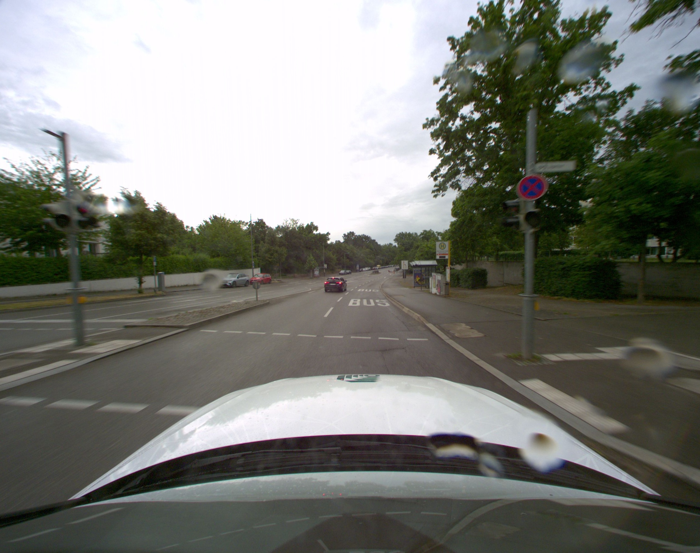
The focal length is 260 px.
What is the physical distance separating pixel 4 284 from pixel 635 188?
3265cm

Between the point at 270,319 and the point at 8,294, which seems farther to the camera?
the point at 8,294

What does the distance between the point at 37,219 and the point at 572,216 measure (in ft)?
115

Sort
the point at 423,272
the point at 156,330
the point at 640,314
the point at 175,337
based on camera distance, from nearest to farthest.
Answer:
the point at 175,337
the point at 156,330
the point at 640,314
the point at 423,272

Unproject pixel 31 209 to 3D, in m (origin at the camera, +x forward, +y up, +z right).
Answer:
(17.44, 4.31, -21.53)

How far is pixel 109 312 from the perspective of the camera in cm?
1098

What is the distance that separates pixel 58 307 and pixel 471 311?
1984 cm

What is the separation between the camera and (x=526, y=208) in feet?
45.2

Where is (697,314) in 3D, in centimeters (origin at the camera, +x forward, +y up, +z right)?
(707, -105, 925)

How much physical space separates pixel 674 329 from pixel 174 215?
1061 inches

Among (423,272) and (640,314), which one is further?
(423,272)

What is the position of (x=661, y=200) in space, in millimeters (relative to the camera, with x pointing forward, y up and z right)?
(8512, 2398, 9959)

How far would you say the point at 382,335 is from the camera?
648cm

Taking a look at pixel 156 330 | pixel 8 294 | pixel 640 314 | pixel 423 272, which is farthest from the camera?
pixel 423 272

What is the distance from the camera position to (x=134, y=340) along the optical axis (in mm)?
5680

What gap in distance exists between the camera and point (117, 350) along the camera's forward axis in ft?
16.5

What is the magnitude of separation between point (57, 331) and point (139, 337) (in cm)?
341

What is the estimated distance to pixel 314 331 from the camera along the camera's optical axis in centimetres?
696

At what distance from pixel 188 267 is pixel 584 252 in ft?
121

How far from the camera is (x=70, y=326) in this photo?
7.75 metres

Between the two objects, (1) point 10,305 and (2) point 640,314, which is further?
(1) point 10,305

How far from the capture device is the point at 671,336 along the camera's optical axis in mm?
5223

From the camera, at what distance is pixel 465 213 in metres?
18.7
